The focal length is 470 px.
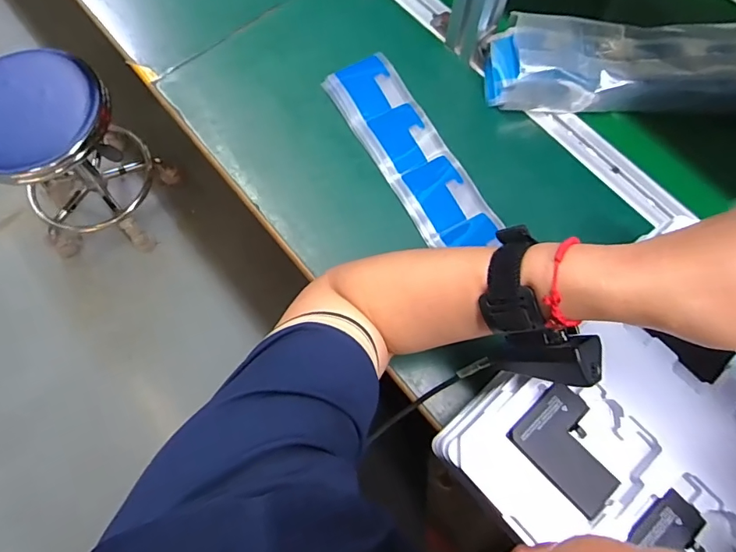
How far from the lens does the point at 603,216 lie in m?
0.485

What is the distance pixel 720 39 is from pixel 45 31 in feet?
5.584

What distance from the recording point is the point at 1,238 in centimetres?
120.2

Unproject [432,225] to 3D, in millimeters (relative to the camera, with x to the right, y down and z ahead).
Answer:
(63, -50, 469)

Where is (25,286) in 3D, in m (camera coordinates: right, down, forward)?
(-0.908, 0.028, 1.198)

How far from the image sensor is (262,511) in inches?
6.90

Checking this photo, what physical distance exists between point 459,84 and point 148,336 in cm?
101.7

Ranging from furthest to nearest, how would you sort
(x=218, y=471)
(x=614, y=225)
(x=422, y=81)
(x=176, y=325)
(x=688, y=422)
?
(x=176, y=325) > (x=422, y=81) > (x=614, y=225) > (x=688, y=422) > (x=218, y=471)

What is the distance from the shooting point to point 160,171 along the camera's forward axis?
47.85 inches

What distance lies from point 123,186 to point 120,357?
1.578 ft

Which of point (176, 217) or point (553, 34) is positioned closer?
point (553, 34)

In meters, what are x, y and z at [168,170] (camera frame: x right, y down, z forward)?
(-0.538, -0.284, 1.233)

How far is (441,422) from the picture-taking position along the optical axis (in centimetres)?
41.9

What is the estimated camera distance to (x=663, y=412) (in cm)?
34.6

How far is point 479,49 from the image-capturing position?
1.711ft

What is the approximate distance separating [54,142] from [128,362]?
1.888ft

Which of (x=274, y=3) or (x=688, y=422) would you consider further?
(x=274, y=3)

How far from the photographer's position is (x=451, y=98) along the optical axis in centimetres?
52.6

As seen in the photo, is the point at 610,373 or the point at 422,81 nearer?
the point at 610,373

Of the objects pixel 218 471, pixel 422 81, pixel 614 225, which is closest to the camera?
pixel 218 471

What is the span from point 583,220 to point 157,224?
1.070m

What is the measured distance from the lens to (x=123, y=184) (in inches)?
51.47

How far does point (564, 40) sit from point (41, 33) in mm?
1598
